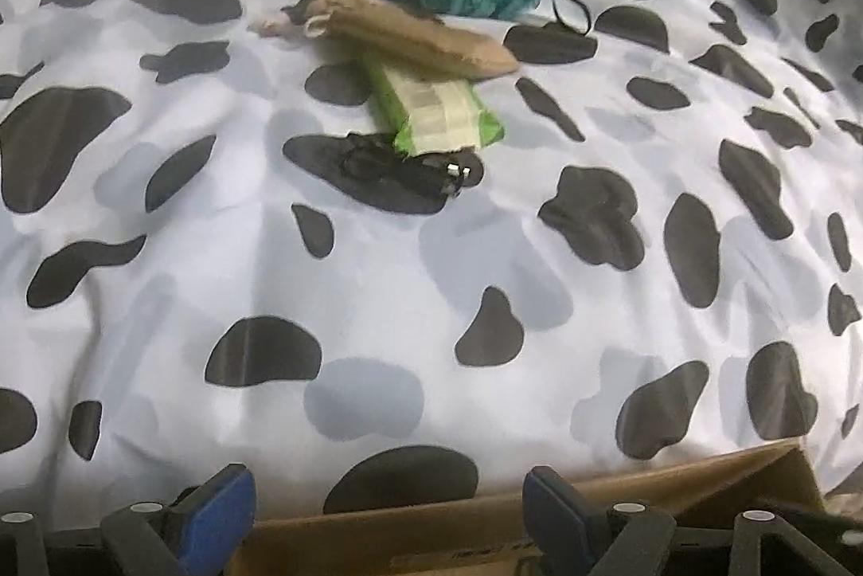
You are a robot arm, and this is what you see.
Determine the physical width of the green packet at <436, 114>.
7.5 centimetres

What's the camera depth reading for the cow-print duvet at <74, 257>?
23.4 centimetres

